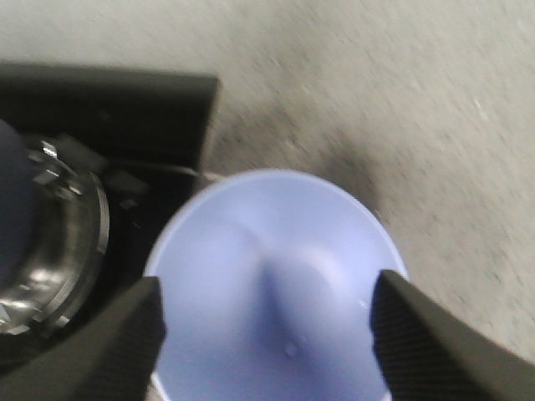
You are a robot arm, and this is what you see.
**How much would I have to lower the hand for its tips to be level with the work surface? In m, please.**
I'd estimate 0.18 metres.

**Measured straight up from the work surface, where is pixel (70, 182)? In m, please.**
It's 0.02 metres up.

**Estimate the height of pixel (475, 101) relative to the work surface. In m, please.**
Its height is 0.00 metres.

